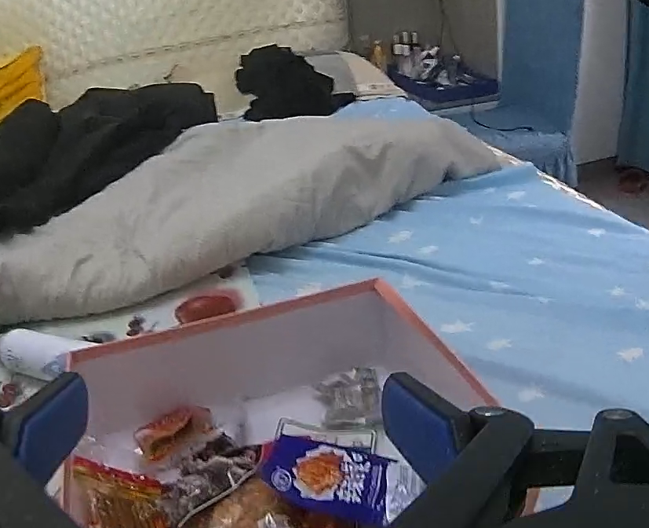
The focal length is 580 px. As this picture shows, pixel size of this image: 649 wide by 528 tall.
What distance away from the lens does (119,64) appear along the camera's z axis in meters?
1.901

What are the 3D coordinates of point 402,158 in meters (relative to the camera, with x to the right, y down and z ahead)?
(0.136, -0.180, 0.988)

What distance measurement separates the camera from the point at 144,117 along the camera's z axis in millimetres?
1059

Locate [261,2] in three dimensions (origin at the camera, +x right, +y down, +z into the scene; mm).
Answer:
(-210, -962, 1987)

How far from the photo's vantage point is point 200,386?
1.973ft

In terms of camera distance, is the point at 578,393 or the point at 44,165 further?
the point at 44,165

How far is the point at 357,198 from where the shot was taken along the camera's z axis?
95.4cm

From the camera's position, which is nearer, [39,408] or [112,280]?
[39,408]

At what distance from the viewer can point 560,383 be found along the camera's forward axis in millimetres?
596

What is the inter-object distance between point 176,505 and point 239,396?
0.182 metres

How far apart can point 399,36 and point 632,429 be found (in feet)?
7.766

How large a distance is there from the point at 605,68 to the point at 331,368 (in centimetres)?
214.3

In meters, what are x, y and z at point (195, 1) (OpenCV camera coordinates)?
(-0.445, -0.945, 1.910)

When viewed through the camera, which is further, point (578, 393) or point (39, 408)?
point (578, 393)

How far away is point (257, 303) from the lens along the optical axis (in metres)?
0.799

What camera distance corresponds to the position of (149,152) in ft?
3.395

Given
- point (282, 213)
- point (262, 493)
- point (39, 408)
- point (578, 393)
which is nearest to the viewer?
point (39, 408)

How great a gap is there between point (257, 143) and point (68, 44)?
1215 mm

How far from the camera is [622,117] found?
91.33 inches

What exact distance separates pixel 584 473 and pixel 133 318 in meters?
0.771

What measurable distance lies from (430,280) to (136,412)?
17.23 inches

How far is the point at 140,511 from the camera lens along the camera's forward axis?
0.448 metres

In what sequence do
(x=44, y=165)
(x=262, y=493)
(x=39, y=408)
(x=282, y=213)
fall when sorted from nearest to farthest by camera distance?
(x=39, y=408), (x=262, y=493), (x=282, y=213), (x=44, y=165)
